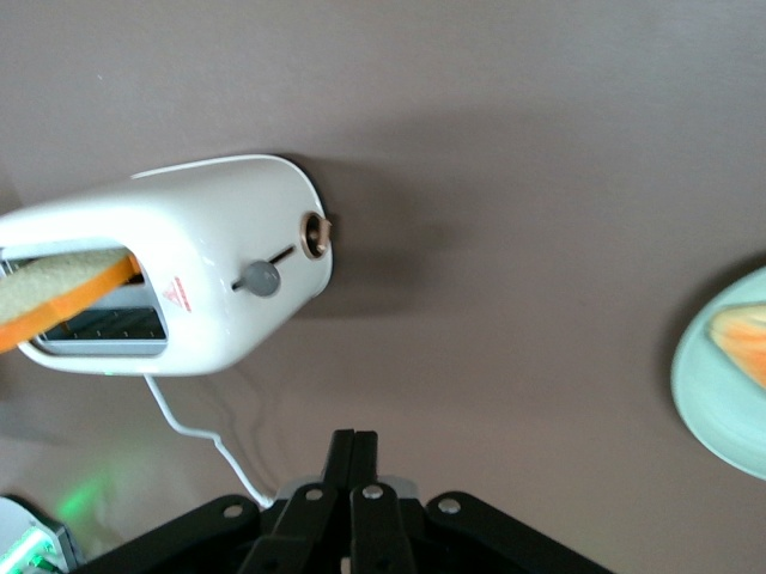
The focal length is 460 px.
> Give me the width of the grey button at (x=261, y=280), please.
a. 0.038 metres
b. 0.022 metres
b
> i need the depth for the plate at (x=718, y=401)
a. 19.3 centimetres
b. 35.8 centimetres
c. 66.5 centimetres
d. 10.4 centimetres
b
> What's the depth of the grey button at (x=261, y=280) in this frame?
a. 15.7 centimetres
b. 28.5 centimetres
b
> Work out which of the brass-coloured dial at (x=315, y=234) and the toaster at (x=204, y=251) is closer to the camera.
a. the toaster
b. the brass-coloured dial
a
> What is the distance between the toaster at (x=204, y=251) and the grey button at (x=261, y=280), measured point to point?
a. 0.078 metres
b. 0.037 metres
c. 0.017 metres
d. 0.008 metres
b
